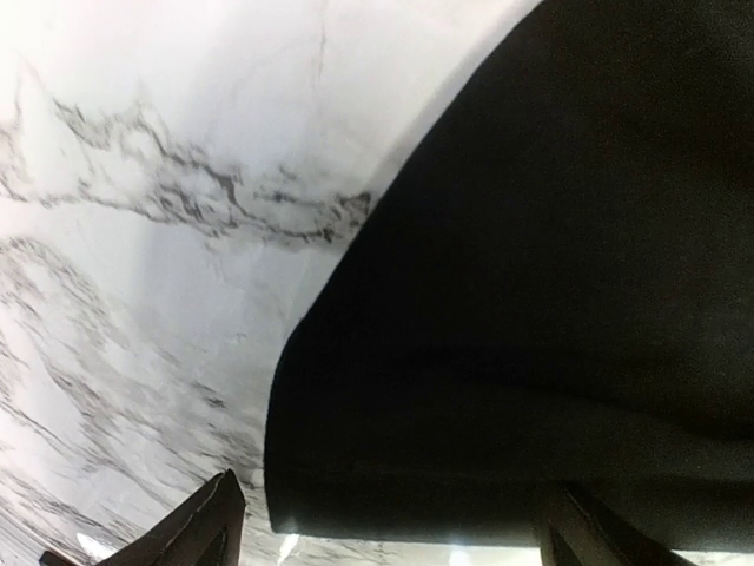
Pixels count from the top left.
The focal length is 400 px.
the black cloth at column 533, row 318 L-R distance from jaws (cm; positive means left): -2.9
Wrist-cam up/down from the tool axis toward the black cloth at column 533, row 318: up
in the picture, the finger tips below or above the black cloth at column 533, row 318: below
